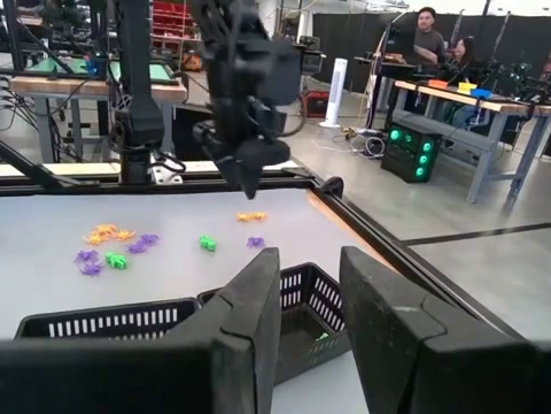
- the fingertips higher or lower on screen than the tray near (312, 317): higher
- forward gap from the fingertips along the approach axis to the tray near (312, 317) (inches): 11.0
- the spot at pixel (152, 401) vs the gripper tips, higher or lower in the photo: lower
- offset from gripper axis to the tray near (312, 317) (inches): right by 1.4; down by 9.0
